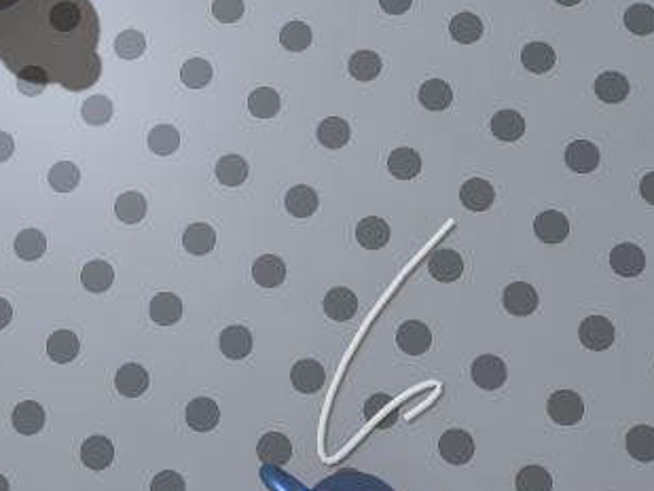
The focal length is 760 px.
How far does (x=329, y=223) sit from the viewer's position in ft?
1.706

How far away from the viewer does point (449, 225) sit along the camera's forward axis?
1.702ft

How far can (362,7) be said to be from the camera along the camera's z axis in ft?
1.777

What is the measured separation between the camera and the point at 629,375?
517 millimetres
